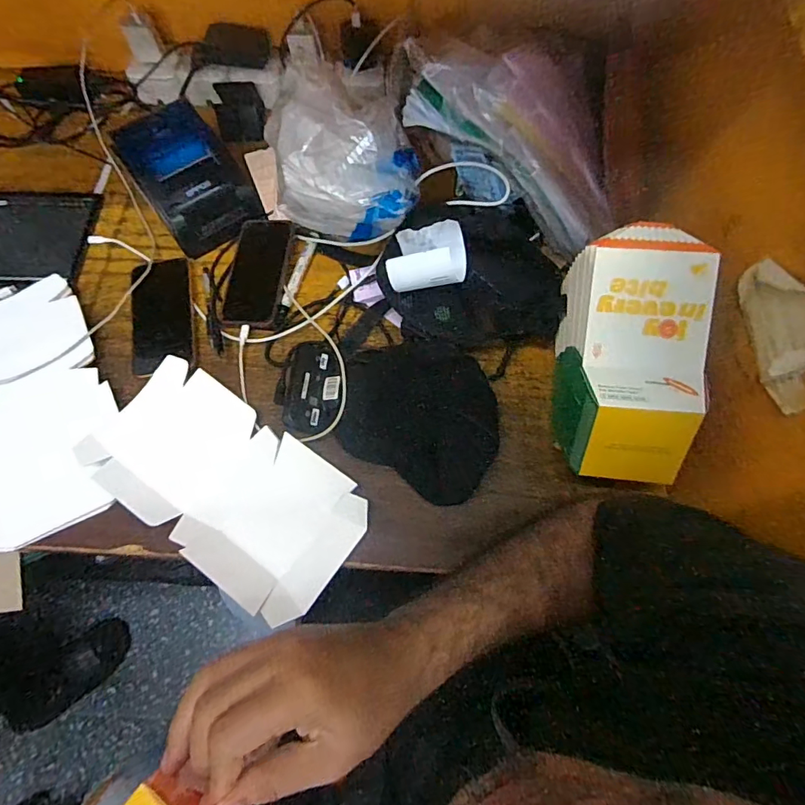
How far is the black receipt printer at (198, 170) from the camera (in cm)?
67.7
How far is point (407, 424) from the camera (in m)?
0.564
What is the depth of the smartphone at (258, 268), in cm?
65.1
